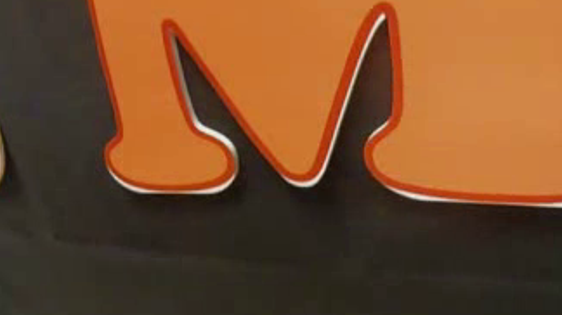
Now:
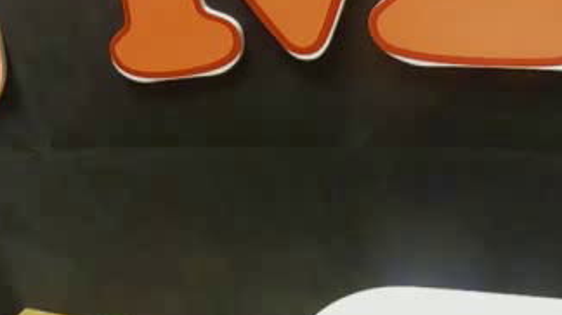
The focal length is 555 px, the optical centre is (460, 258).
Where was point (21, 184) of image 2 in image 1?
[25, 265]
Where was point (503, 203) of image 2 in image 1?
out of view
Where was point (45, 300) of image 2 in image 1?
out of view
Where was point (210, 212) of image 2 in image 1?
[211, 314]
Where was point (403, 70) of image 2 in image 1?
[402, 201]
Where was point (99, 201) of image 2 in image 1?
[102, 292]
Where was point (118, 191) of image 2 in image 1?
[120, 285]
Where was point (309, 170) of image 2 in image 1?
[308, 286]
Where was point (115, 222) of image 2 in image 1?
[118, 312]
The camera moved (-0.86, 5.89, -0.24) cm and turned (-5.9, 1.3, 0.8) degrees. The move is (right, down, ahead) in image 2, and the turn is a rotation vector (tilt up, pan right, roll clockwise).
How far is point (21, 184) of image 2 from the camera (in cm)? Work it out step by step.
In image 1: (25, 265)
Lens distortion: too large to triangulate
Depth ≈ 45.6 cm
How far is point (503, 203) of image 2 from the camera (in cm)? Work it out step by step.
In image 1: out of view, so can't triangulate
Depth ≈ 40.1 cm
